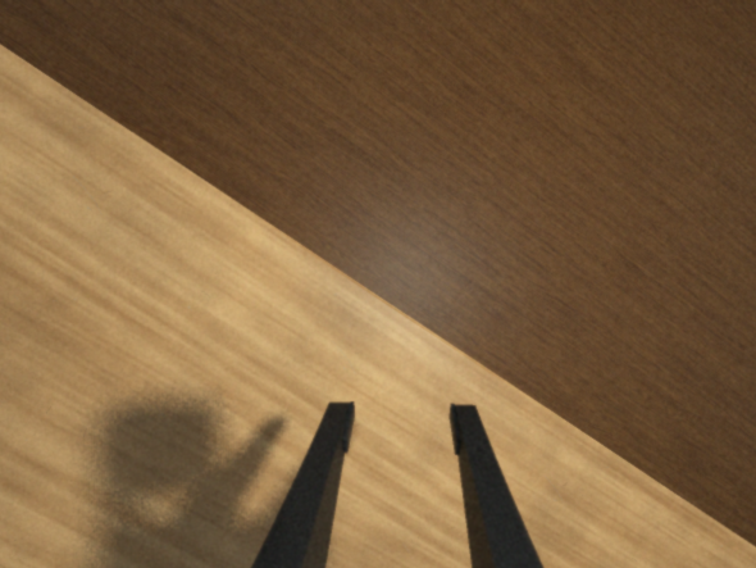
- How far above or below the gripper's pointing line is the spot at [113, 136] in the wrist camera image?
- 85 millimetres up
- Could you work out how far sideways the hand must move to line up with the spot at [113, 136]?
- 164 millimetres left
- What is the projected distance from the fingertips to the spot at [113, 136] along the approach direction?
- 124 millimetres
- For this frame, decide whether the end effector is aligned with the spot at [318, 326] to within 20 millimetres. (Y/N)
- N
